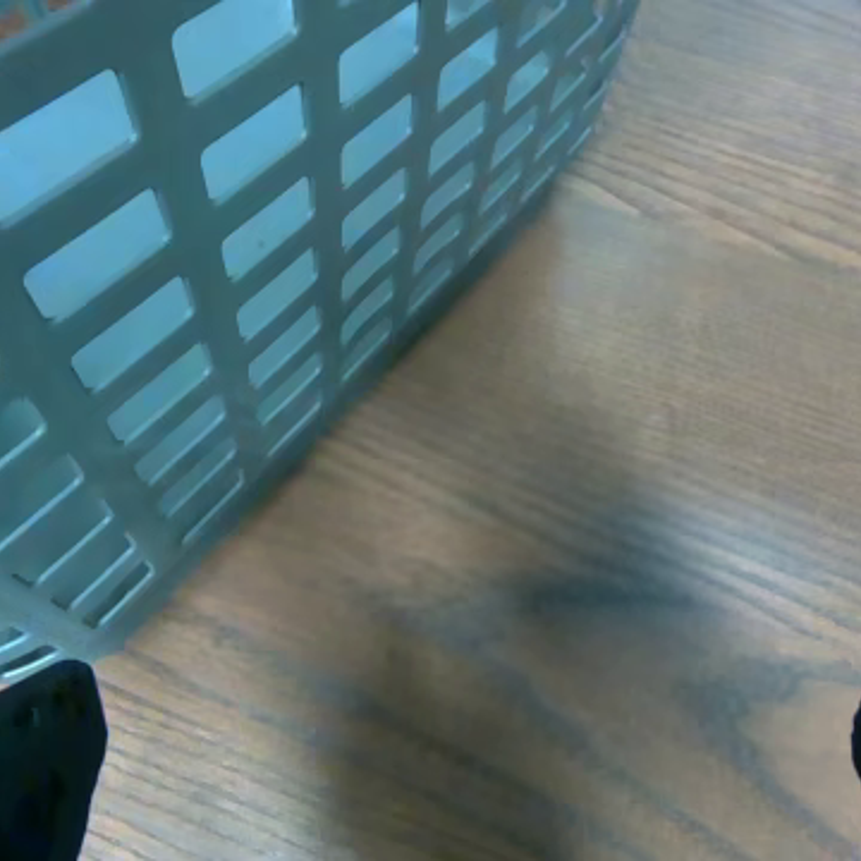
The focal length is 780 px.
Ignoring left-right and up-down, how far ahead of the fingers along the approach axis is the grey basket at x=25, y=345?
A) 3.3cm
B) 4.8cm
B) 4.8cm
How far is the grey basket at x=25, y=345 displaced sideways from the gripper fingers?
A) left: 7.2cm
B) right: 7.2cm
A) left: 7.2cm
